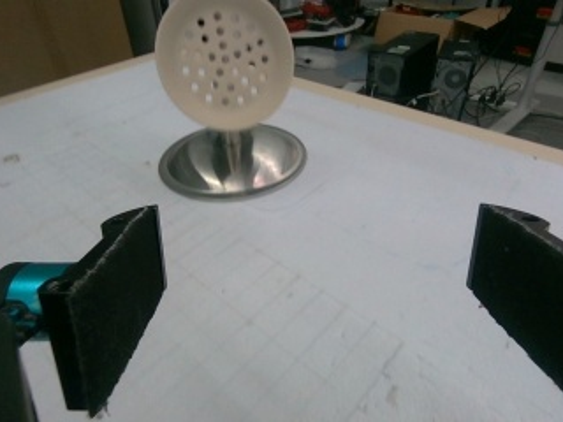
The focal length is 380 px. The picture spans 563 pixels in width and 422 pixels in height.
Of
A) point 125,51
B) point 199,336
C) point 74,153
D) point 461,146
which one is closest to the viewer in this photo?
point 199,336

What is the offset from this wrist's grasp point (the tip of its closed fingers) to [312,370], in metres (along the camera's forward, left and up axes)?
(0.089, -0.009, -0.076)

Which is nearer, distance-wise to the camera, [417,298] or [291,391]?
[291,391]

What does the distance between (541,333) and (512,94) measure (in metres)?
2.230

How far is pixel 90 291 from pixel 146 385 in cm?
16.0

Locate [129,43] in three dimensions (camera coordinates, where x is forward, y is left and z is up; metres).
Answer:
(2.015, 0.812, 0.897)

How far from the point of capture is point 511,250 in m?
0.085

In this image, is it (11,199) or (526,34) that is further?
(526,34)

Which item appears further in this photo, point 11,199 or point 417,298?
point 11,199

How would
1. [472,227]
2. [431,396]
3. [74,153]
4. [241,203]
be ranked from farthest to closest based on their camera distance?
[74,153] → [241,203] → [472,227] → [431,396]

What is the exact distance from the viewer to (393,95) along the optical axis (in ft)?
5.319

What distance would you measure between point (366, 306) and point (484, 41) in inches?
97.75

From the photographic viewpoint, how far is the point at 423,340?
0.696 feet

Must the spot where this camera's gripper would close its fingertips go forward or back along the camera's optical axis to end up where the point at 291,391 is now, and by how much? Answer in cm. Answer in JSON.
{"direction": "forward", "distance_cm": 8.1}

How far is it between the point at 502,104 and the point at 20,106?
2.007m

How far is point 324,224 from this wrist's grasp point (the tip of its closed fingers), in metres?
0.184

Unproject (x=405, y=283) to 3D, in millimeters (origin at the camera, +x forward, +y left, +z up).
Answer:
(244, -79, -46)

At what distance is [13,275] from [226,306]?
0.172m

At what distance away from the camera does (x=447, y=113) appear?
1643mm

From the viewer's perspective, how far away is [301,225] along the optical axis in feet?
0.966

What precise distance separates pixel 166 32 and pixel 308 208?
0.578ft

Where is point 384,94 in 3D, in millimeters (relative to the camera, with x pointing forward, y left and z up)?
(1643, -442, 502)

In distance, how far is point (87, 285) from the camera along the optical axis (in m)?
0.065

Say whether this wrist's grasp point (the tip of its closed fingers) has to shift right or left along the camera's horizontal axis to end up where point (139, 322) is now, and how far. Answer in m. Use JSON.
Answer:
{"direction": "left", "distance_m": 0.038}

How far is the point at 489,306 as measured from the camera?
0.094 metres

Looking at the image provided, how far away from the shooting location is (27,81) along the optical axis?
1768mm

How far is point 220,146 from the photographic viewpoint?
38.3 centimetres
